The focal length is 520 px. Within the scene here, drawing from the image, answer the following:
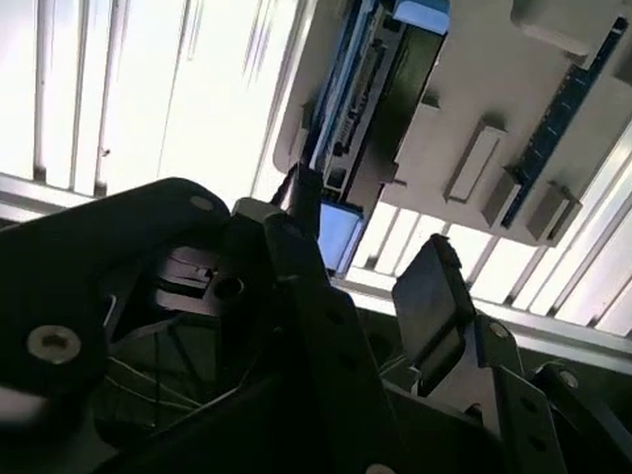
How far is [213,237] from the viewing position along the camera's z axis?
109 mm

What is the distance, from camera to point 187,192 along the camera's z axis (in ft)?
0.366

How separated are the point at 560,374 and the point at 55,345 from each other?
0.341 feet

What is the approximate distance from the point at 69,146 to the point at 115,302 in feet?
0.969

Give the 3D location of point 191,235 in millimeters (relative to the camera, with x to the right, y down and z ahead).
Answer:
(-24, 0, 103)

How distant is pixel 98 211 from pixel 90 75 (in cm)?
26.8

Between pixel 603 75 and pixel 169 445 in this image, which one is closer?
pixel 169 445

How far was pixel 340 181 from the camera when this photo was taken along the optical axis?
19.0cm

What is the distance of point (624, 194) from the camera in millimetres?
360

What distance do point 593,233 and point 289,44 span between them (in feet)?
0.836

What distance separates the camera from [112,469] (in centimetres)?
6.1

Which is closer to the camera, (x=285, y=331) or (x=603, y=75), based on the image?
(x=285, y=331)

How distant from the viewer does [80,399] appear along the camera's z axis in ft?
0.212

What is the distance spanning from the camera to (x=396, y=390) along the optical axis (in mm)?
92

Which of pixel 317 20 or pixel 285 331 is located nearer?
pixel 285 331

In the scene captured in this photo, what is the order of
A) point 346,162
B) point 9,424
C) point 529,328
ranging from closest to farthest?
point 9,424 → point 346,162 → point 529,328

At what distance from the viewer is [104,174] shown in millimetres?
361

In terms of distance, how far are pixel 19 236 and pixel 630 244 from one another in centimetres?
41.1

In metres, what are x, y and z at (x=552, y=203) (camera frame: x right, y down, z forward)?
(0.157, -0.022, 0.341)

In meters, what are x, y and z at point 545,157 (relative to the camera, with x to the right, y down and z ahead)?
(0.140, -0.048, 0.313)

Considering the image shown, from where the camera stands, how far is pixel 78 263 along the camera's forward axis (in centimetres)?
8.0

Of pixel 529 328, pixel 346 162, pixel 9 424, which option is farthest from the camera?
pixel 529 328

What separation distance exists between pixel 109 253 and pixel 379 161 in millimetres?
117
